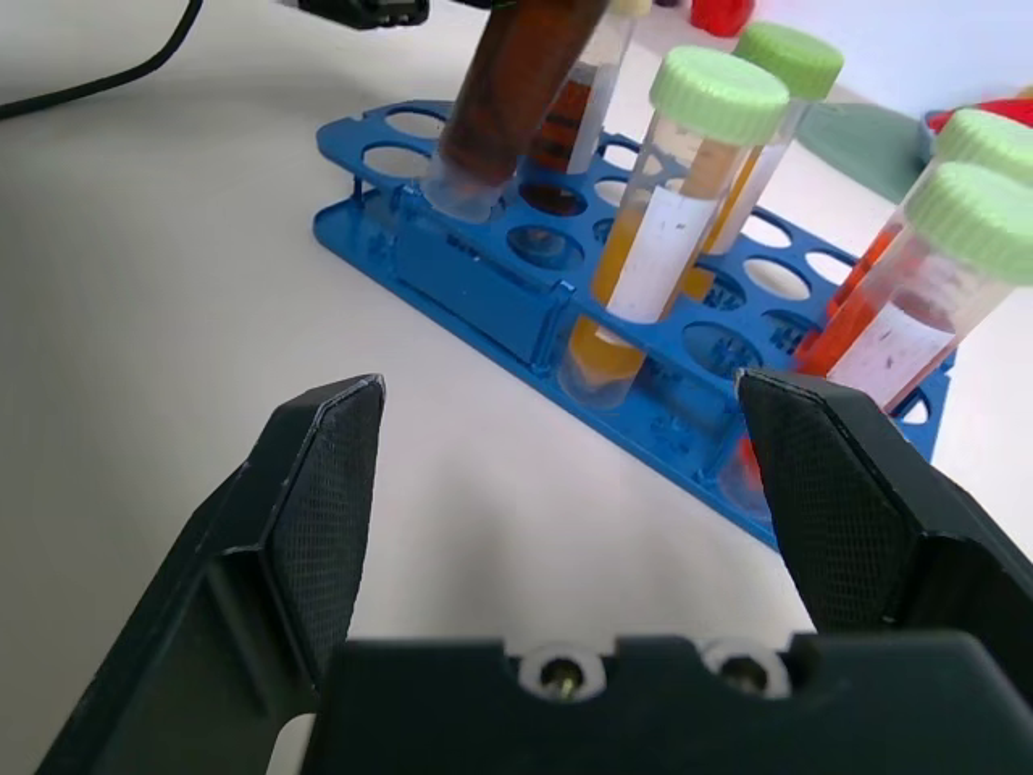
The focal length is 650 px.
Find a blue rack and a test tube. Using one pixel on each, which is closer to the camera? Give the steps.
Blue rack: pixel (504, 281), depth ≈ 22.3 cm
Test tube: pixel (533, 41), depth ≈ 18.7 cm
Depths: 18.7 < 22.3
Closer: test tube
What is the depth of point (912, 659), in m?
0.049
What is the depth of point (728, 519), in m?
0.212
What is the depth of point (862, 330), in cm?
17.2
